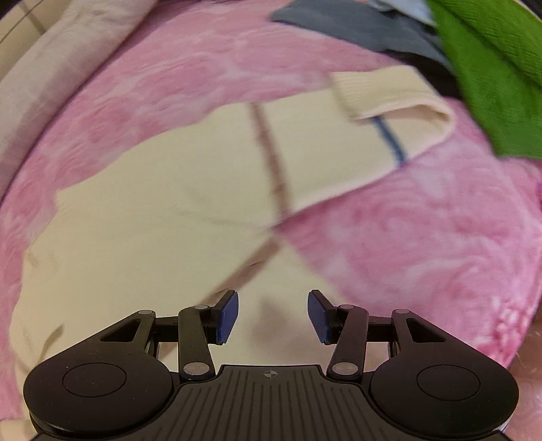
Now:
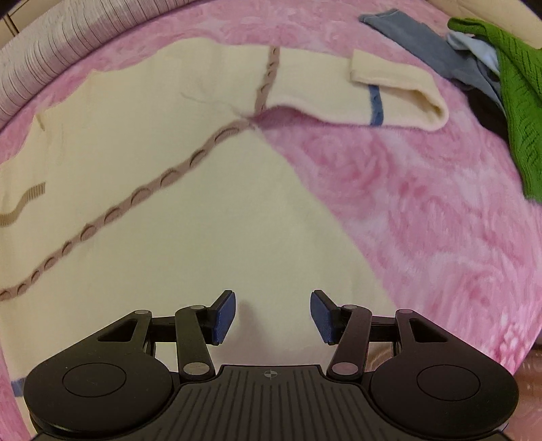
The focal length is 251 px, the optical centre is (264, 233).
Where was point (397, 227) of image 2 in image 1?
[361, 264]
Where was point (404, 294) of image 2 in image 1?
hidden
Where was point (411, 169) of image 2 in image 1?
[363, 192]
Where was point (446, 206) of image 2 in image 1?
[410, 216]
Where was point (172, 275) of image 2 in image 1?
hidden
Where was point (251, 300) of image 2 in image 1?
hidden
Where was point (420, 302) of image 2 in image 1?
hidden
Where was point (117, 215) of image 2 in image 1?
hidden
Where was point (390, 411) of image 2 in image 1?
on the gripper
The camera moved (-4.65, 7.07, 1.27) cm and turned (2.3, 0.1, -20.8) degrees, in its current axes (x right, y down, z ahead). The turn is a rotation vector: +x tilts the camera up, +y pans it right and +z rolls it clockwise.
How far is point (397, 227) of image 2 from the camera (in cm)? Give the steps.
Same point in image 1: (361, 264)
Lens distortion: too large to triangulate
Depth by eye ~ 19.6 cm
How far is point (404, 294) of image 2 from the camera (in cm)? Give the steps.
Same point in image 1: hidden, so can't triangulate
Depth by eye ~ 17.9 cm
